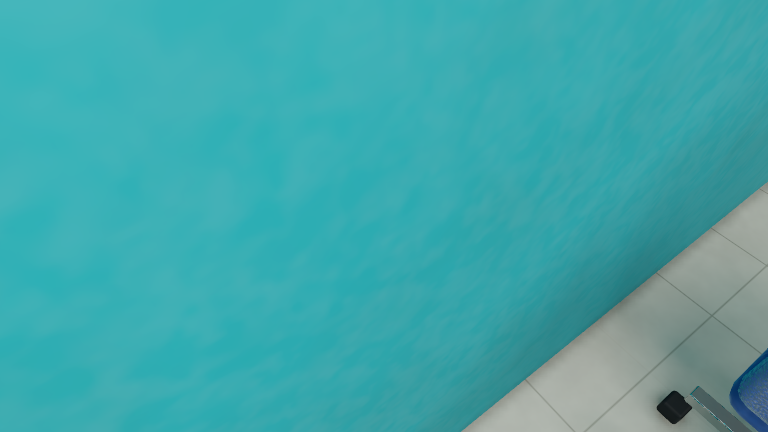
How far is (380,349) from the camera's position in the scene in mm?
739

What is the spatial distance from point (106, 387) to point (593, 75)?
593 mm

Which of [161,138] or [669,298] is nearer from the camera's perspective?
[161,138]

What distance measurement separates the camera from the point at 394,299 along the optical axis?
665mm

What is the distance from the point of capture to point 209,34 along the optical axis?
11.86 inches

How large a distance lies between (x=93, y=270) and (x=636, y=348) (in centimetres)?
157.1

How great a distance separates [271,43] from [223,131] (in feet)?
0.22

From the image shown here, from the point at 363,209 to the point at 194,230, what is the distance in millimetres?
166

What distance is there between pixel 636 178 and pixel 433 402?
0.59 meters

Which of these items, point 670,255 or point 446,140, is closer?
point 446,140

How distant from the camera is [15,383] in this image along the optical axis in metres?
0.38

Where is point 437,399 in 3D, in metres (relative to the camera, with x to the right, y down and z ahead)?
(0.110, 0.379, 1.082)

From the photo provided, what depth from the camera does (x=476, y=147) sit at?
0.56m

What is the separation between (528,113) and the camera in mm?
575

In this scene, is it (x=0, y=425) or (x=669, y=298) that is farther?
(x=669, y=298)

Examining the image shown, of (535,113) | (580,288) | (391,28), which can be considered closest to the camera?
(391,28)

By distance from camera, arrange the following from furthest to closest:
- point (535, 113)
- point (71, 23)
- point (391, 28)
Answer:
1. point (535, 113)
2. point (391, 28)
3. point (71, 23)

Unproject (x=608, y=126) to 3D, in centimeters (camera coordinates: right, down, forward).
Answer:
(31.3, -12.5, 73.0)

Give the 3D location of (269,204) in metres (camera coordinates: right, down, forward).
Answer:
(-0.092, -0.009, 0.419)

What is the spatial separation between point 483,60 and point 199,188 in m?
0.27

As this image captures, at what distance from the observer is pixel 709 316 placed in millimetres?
1610

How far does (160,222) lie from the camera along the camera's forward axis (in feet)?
1.20

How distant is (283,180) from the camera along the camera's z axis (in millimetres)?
412
